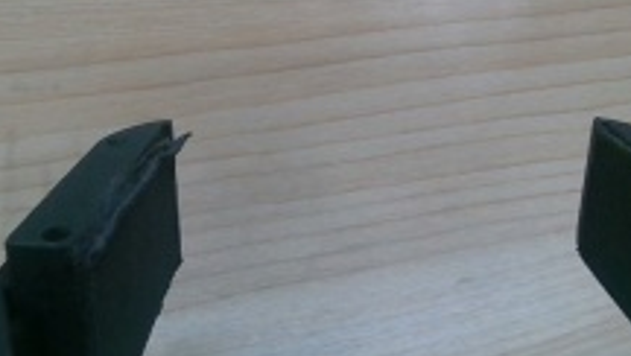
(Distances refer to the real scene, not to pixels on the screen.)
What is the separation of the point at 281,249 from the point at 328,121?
41 millimetres

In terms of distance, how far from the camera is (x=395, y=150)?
0.585 feet

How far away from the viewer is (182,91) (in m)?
0.178

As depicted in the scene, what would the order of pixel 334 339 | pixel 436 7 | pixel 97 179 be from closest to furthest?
pixel 97 179 → pixel 334 339 → pixel 436 7

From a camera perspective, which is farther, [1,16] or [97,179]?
[1,16]

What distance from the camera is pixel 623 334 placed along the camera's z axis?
0.523ft

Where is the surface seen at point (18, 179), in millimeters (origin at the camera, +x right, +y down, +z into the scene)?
(-74, 0, 159)

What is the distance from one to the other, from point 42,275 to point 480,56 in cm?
16.4

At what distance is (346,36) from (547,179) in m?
0.074

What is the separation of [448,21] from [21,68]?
5.17 inches

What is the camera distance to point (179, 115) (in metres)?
0.174

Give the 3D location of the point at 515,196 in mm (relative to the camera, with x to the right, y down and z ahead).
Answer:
(55, 5, 176)

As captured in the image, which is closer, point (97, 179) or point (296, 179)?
point (97, 179)

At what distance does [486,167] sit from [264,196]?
2.49 inches

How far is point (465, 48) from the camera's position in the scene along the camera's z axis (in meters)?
0.201

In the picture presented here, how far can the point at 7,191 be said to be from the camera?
0.515 feet

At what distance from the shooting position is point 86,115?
0.170m

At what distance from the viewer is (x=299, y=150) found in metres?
0.174

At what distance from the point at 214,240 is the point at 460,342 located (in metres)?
0.064

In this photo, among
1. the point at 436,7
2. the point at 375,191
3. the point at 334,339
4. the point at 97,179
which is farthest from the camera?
the point at 436,7

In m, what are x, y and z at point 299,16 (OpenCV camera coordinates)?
(-0.005, -0.052, 0.198)

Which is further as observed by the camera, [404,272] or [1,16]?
[1,16]

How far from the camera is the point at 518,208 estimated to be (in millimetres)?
174
